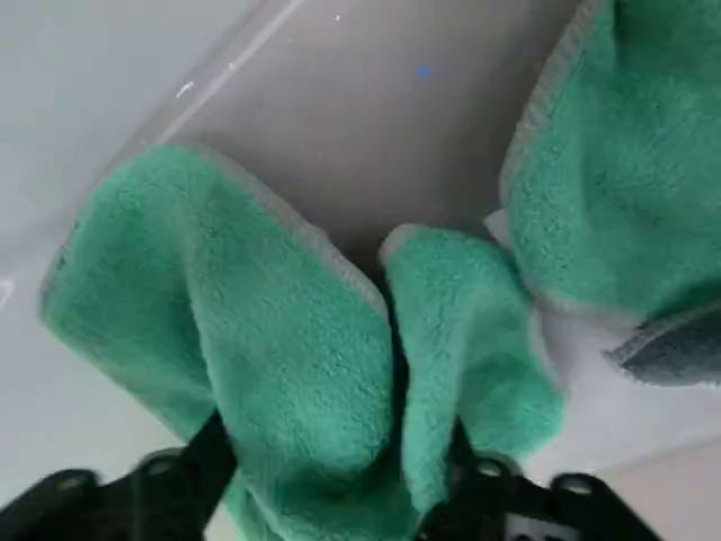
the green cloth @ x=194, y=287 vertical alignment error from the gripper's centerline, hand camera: Up: 5.2 centimetres.
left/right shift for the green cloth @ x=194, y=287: Left: 3.8 centimetres.
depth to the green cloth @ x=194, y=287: 12.0 centimetres.
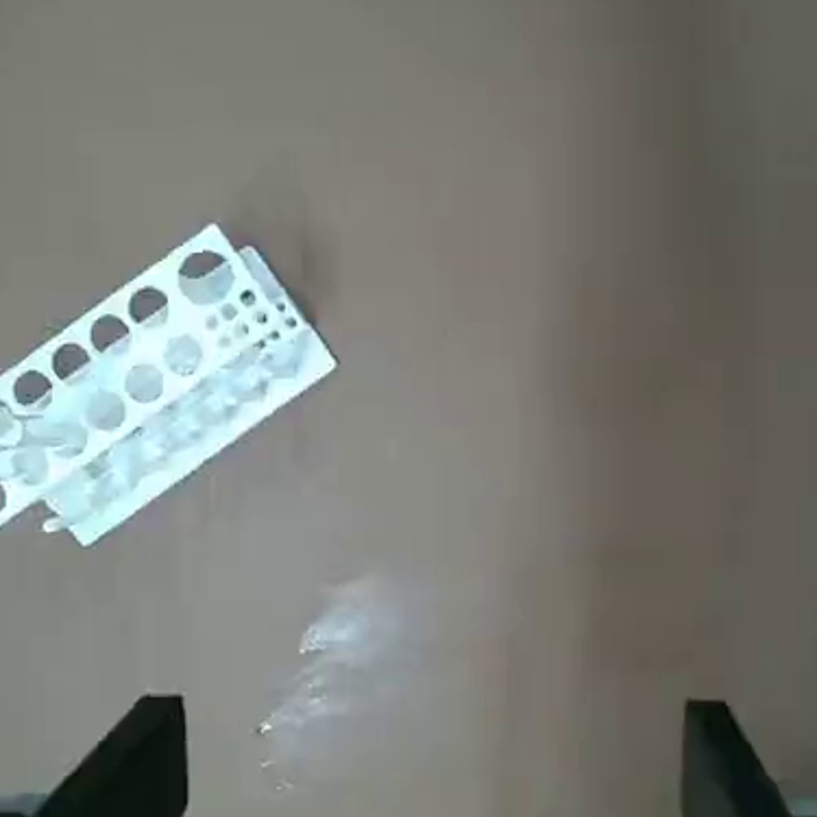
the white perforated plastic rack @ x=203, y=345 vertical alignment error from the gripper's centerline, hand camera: Up: 6.2 centimetres.
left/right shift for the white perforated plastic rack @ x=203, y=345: Left: 16.0 centimetres.
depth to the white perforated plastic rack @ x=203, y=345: 48.6 centimetres.
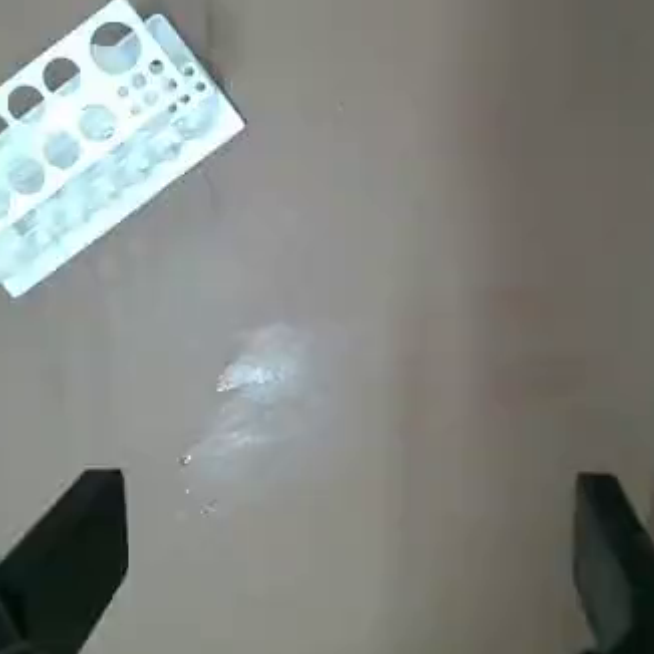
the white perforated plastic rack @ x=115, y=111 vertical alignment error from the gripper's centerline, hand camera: Up: 8.4 centimetres.
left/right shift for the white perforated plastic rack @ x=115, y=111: Left: 16.8 centimetres.
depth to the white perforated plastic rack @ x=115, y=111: 47.1 centimetres.
